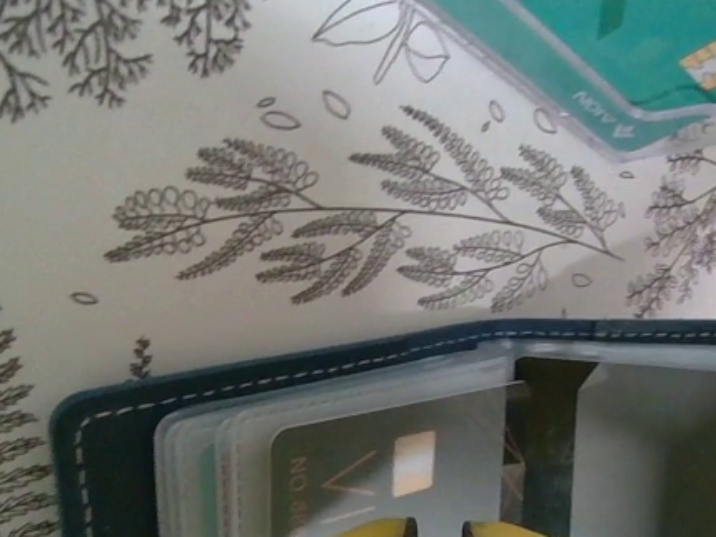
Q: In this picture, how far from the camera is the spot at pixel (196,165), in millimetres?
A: 101 mm from the camera.
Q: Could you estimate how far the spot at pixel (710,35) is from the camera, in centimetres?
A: I'd estimate 11.0 cm.
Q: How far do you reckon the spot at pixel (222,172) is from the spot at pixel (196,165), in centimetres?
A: I'd say 0.4 cm.
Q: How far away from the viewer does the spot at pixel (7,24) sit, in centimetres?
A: Roughly 8.8 cm from the viewpoint.
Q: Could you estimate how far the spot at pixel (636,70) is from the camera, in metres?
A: Roughly 0.119 m from the viewpoint.
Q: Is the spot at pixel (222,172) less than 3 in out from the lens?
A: no
